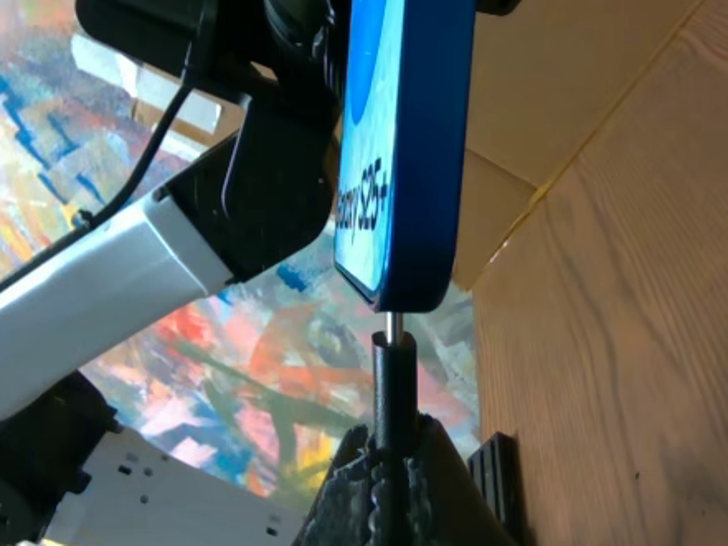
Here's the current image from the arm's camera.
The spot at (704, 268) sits 17.0 inches from the camera.
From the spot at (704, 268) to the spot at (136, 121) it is 31.8 inches.
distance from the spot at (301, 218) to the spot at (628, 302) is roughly 15.4 inches
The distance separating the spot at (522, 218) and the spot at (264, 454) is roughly 33.6 inches.
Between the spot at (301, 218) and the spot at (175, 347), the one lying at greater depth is the spot at (175, 347).
